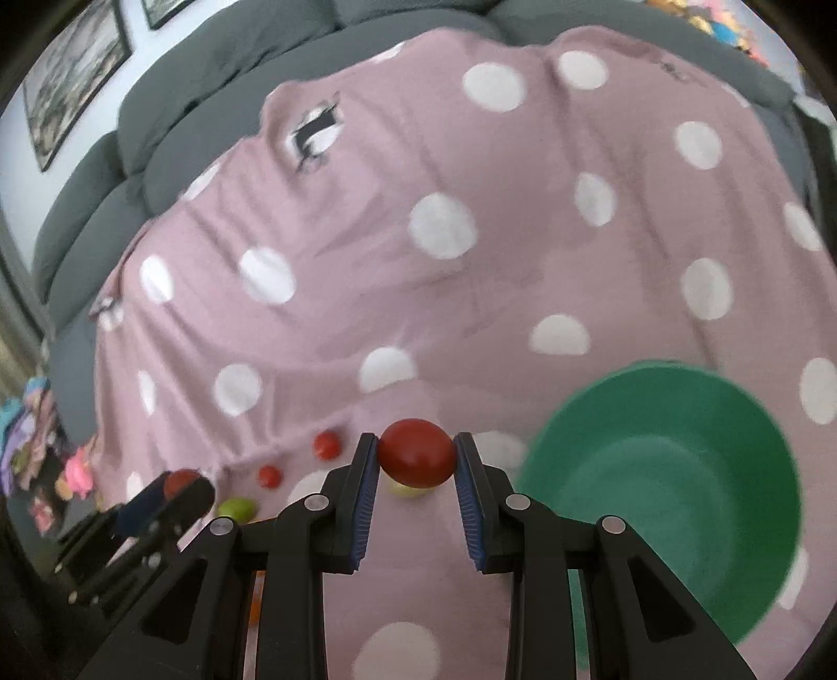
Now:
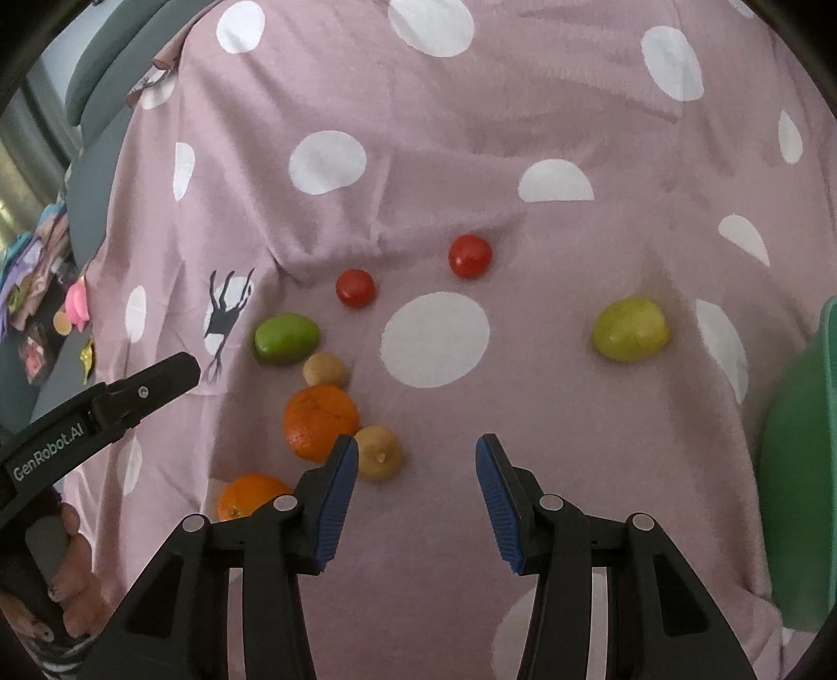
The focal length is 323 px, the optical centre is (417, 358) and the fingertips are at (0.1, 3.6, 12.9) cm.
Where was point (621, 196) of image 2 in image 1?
[433, 359]
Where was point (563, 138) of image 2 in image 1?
[382, 329]
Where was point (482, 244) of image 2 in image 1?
[332, 437]
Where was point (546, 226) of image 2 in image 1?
[377, 409]
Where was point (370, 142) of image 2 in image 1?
[260, 369]
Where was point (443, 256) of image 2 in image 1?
[313, 448]
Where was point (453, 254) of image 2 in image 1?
[317, 447]
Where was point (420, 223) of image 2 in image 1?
[297, 429]
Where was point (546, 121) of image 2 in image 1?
[363, 325]
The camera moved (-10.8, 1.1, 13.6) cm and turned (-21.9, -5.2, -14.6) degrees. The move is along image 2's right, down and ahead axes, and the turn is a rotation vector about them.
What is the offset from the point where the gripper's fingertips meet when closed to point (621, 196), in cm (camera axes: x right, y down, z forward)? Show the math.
Same point in image 1: (433, 359)
Lens distortion: too large to triangulate
Depth: about 21.6 cm
Right of the camera: about 18.0 cm
Down from the camera: about -14.3 cm
Offset = (right, down, depth) - fingertips = (18.0, -14.3, 21.6) - (0.1, 3.6, 12.9) = (17.9, -17.9, 8.7) cm
Between the fingers? no
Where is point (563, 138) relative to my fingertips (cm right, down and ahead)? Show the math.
Same point in image 1: (382, 329)
Lens distortion: too large to triangulate
Depth: about 20.4 cm
Right of the camera: about 12.3 cm
Down from the camera: about -18.5 cm
Offset = (right, down, depth) - fingertips = (12.3, -18.5, 20.4) - (0.1, 3.6, 12.9) = (12.2, -22.1, 7.5) cm
Between the fingers? no
